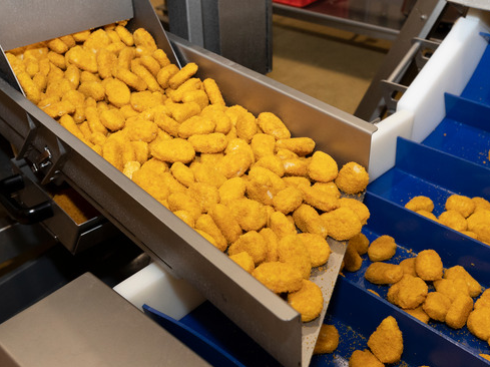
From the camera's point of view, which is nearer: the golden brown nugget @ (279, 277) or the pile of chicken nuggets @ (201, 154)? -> golden brown nugget
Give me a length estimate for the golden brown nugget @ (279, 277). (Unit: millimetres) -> 47
